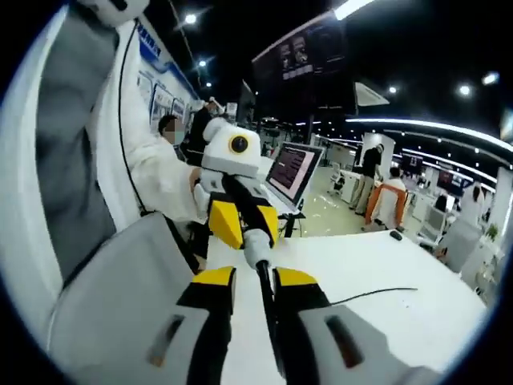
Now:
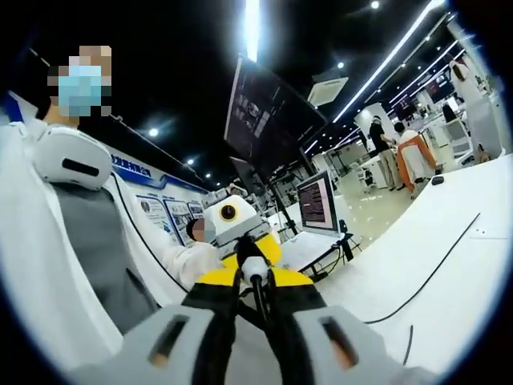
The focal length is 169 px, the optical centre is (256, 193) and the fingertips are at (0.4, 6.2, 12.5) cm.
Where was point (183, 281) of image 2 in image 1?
[135, 175]
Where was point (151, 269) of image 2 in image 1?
[111, 142]
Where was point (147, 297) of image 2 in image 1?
[89, 169]
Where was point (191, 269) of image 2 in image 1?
[149, 170]
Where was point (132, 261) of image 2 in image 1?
[96, 122]
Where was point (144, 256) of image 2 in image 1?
[111, 125]
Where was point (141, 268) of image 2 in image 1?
[101, 135]
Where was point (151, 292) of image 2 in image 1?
[97, 166]
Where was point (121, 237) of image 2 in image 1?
[99, 91]
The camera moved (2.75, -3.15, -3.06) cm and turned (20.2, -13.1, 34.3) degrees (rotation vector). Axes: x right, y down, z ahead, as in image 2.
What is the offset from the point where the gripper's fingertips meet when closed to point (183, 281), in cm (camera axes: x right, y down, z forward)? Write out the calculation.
Same point in image 1: (135, 175)
Lens distortion: too large to triangulate
Depth ≈ 28.6 cm
Right of the camera ≈ -14.6 cm
Down from the camera ≈ 18.0 cm
Offset = (right, down, depth) - fingertips = (-14.6, 18.0, 28.6) - (0.4, 6.2, 12.5) = (-15.0, 11.8, 16.1) cm
Would closing now pinch that exact spot? no
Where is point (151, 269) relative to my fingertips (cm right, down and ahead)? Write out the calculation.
Same point in image 1: (111, 142)
Lens distortion: too large to triangulate
Depth ≈ 25.2 cm
Right of the camera ≈ -19.7 cm
Down from the camera ≈ 14.4 cm
Offset = (right, down, depth) - fingertips = (-19.7, 14.4, 25.2) - (0.4, 6.2, 12.5) = (-20.1, 8.2, 12.7) cm
Would closing now pinch that exact spot? no
